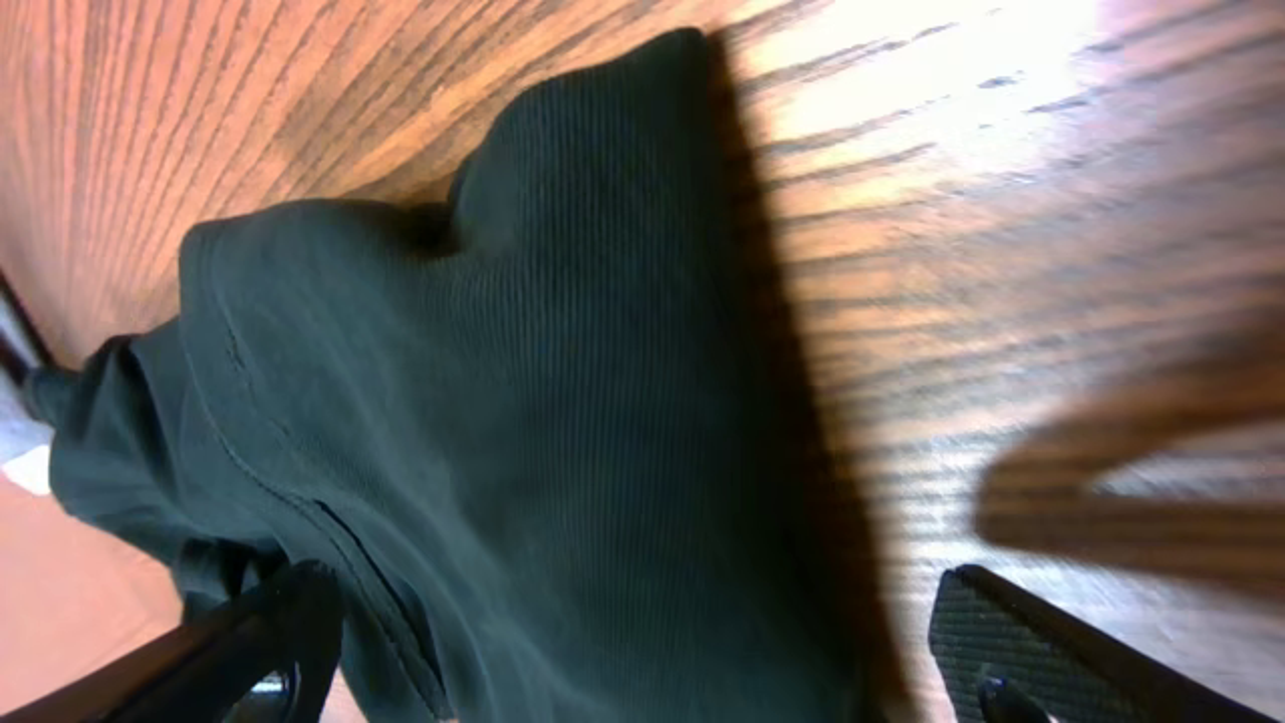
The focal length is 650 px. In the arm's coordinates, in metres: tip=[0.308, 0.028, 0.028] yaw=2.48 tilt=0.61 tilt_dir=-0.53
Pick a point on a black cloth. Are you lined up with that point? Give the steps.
Black cloth: at (444, 400)
Spot straight below the gripper: (679, 547)
Gap right in the image ~ -0.042 m
Gap up in the image ~ 0.017 m
Image right, in the arm's axes = (cos(yaw), sin(yaw)) = (cos(2.48), sin(2.48)) = (-0.789, 0.614)
Image up, in the arm's axes = (-sin(yaw), cos(yaw)) = (-0.614, -0.789)
Move = gap right * image right + gap up * image up = -0.042 * (-0.789, 0.614) + 0.017 * (-0.614, -0.789) = (0.023, -0.039) m
New position = tip + move = (0.308, 0.028) + (0.023, -0.039) = (0.331, -0.011) m
Length of the move = sqrt(0.023**2 + (-0.039)**2) = 0.045 m
Lined up (within 0.02 m)? 0.045 >= 0.02, so no
